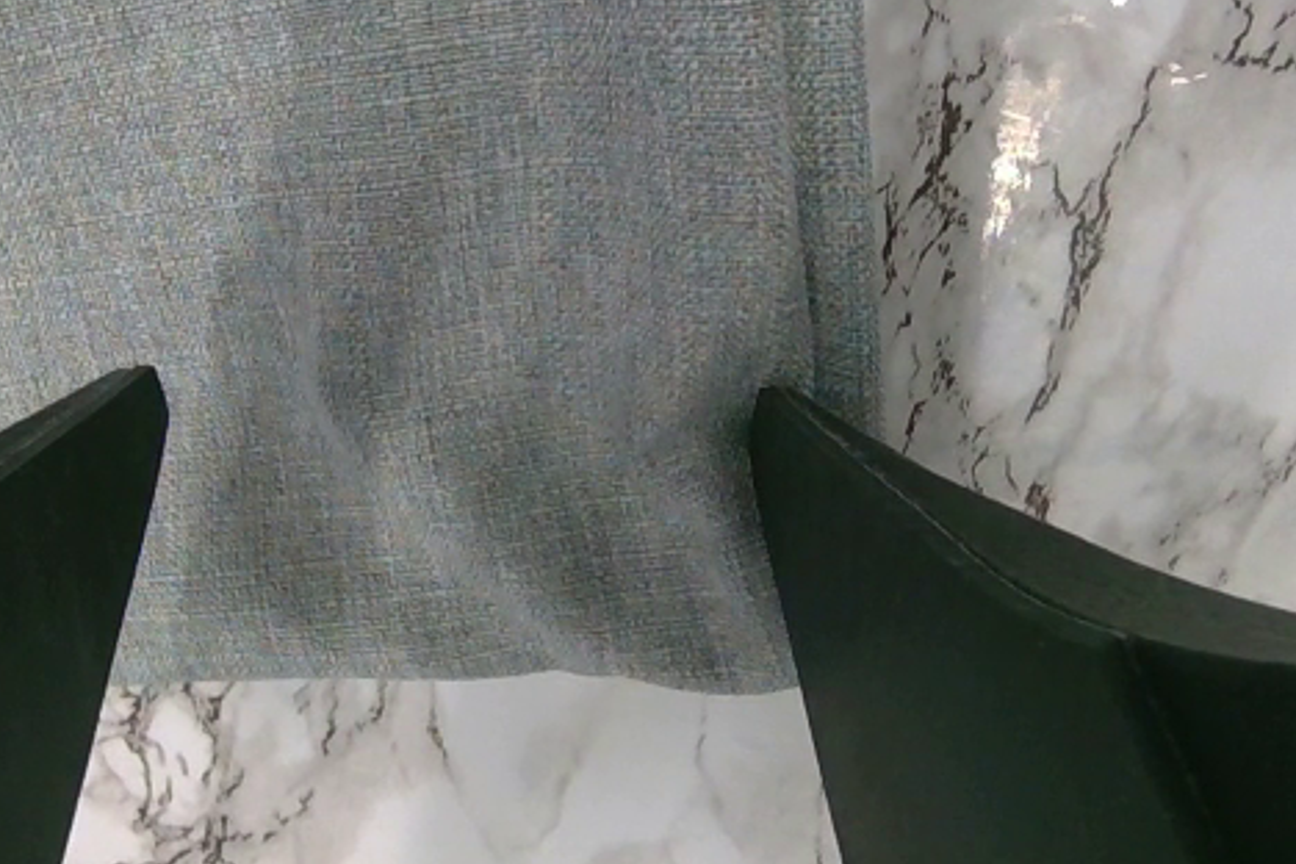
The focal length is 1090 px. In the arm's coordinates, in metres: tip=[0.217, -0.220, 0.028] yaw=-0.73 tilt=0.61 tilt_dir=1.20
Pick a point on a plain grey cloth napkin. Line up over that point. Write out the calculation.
Plain grey cloth napkin: pixel (311, 9)
Going straight down, the gripper lands at: (454, 406)
Gap right in the image ≈ -0.019 m
Gap up in the image ≈ 0.054 m
Image right, in the arm's axes = (cos(yaw), sin(yaw)) = (cos(-0.73), sin(-0.73)) = (0.745, -0.667)
Image up, in the arm's axes = (-sin(yaw), cos(yaw)) = (0.667, 0.745)
Move = gap right × image right + gap up × image up = -0.019 × (0.745, -0.667) + 0.054 × (0.667, 0.745) = (0.022, 0.053) m
New position = tip + move = (0.217, -0.220) + (0.022, 0.053) = (0.239, -0.167) m
Length of the move = √(0.022² + 0.053²) = 0.057 m
Lined up before moving (within 0.02 m)? 0.057 ≥ 0.02, so no
